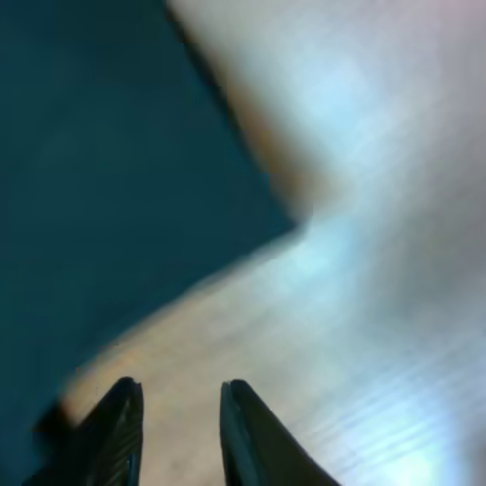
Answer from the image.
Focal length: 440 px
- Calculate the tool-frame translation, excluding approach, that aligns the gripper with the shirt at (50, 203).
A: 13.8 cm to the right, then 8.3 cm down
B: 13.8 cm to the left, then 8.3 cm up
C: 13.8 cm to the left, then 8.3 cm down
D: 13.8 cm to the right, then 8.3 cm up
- C
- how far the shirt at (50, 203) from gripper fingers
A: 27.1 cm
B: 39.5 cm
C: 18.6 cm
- B
